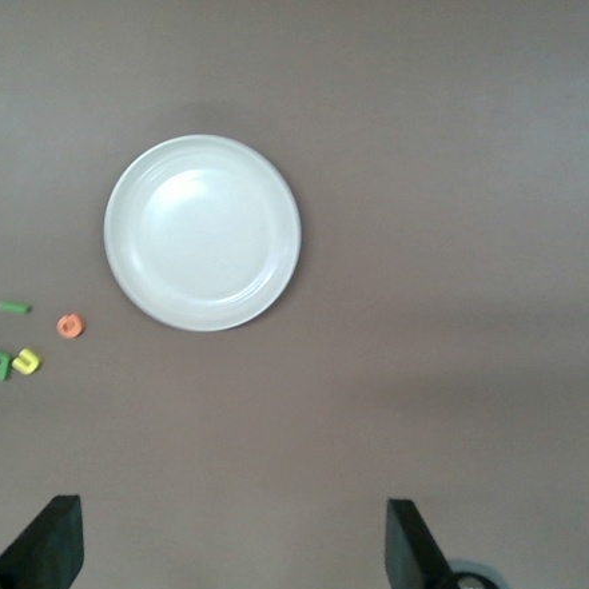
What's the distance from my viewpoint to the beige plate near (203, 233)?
54.8 centimetres.
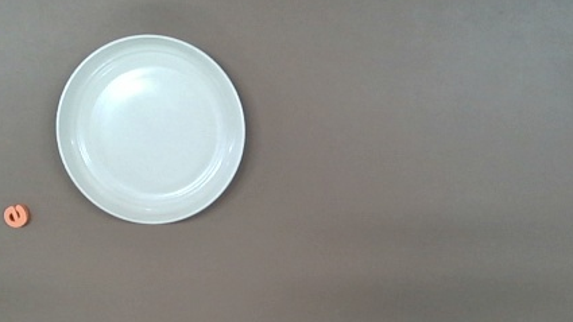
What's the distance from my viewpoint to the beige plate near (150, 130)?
57.0 centimetres.
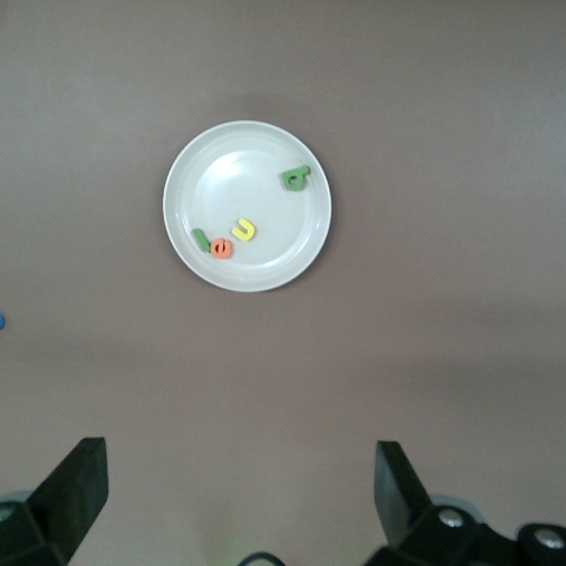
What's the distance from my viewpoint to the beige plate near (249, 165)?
54.5 centimetres.
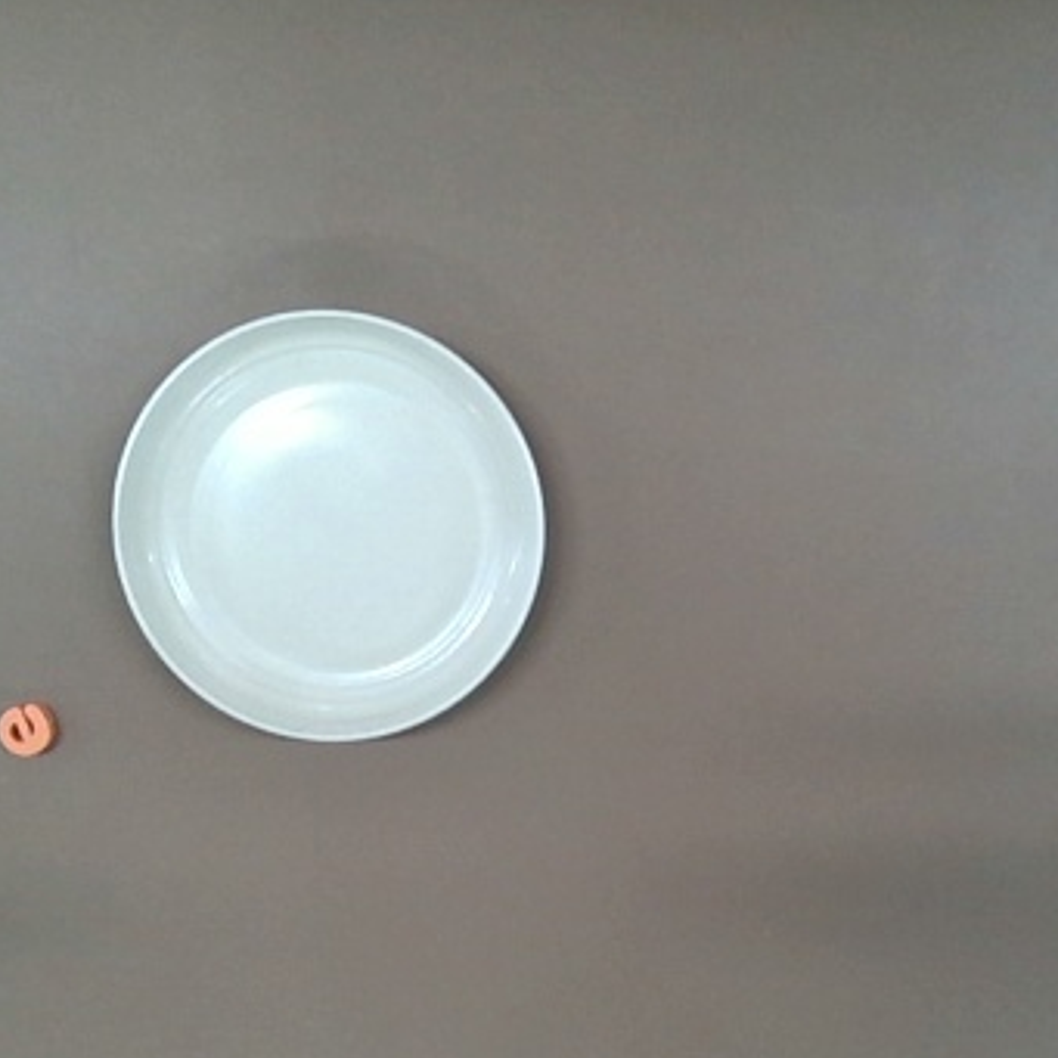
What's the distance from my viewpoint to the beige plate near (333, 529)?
57.4 centimetres.
